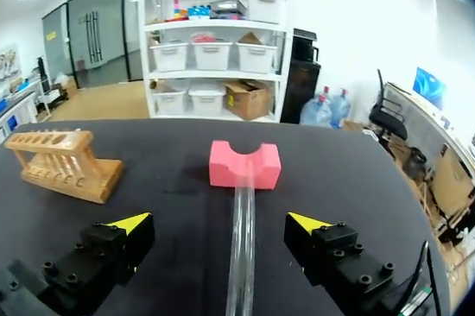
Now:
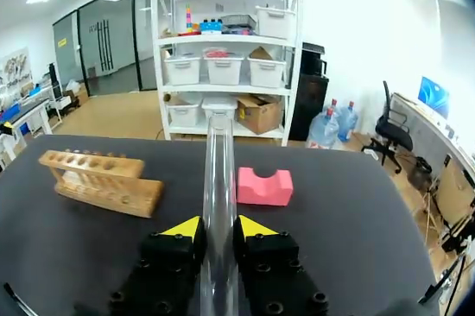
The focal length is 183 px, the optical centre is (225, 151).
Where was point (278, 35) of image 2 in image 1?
[268, 20]
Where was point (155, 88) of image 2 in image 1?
[142, 77]
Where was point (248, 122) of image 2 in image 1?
[237, 108]
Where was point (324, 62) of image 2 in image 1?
[316, 49]
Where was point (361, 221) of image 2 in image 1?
[367, 210]
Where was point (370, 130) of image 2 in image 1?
[363, 119]
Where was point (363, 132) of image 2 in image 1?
[355, 121]
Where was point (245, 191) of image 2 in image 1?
[218, 170]
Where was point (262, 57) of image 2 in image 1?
[252, 42]
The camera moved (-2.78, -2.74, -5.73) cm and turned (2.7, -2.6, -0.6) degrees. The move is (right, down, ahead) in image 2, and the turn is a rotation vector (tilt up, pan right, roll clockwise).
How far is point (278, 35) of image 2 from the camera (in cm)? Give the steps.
Match in image 1: (268, 20)
Lens distortion: too large to triangulate
Estimated depth ≈ 111.4 cm
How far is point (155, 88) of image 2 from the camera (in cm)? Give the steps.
Match in image 1: (142, 77)
Lens distortion: too large to triangulate
Estimated depth ≈ 327.0 cm
